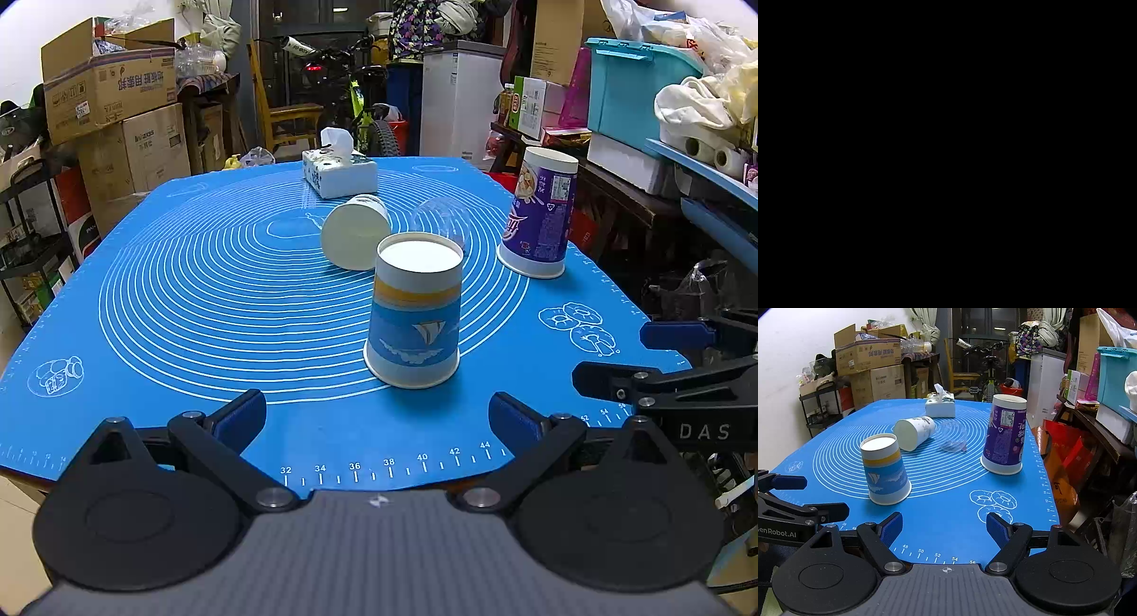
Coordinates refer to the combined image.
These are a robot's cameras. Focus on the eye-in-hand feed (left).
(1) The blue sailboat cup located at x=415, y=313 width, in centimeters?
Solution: 5.3 cm
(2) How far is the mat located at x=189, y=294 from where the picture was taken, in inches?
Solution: 12.2 in
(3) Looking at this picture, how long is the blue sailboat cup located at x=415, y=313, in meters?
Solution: 0.101 m
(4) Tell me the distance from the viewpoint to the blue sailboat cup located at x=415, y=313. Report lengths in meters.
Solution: 0.199 m
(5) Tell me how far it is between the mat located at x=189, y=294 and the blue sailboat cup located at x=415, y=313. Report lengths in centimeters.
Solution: 23.3 cm
